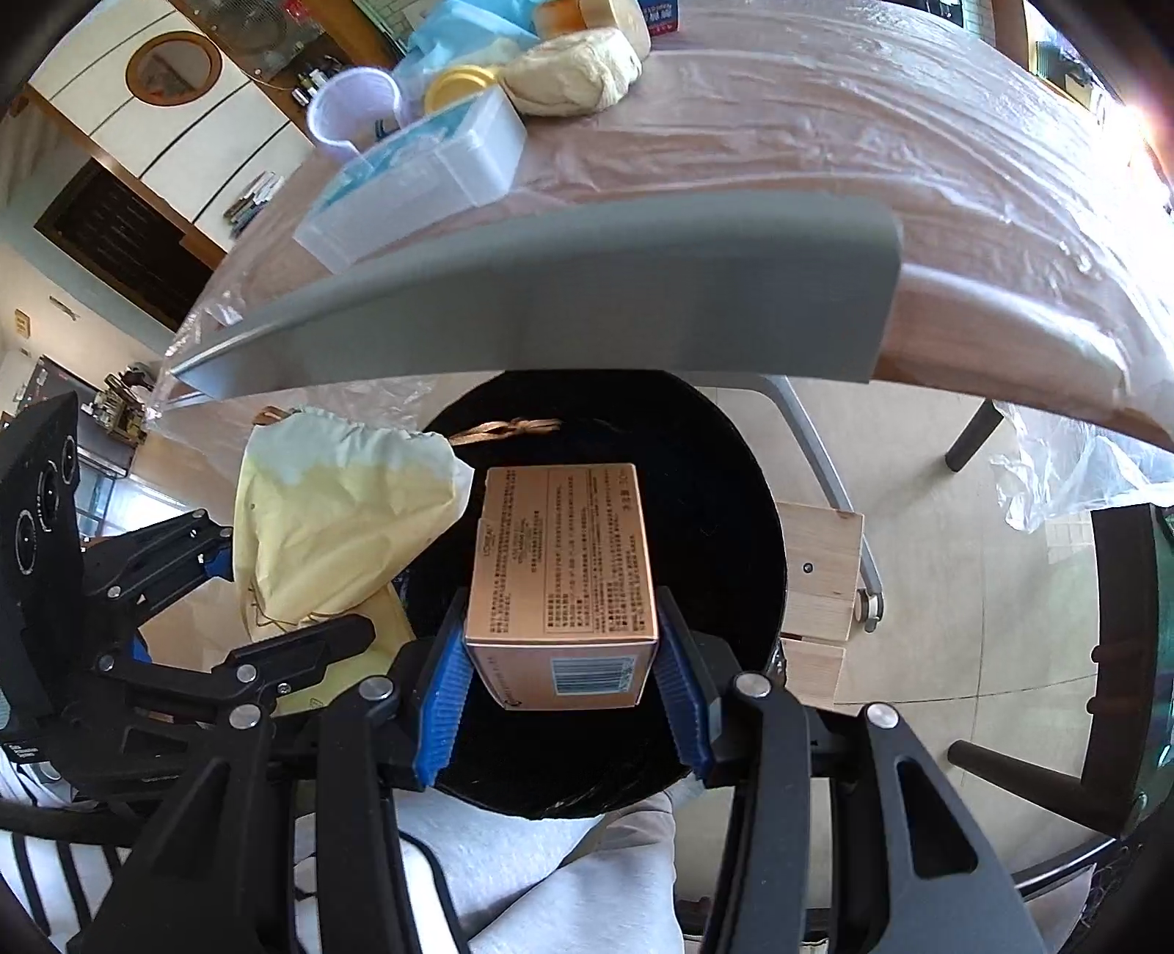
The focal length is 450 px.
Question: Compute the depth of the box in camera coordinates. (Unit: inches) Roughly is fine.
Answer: 4

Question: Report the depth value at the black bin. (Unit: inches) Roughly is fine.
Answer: 7

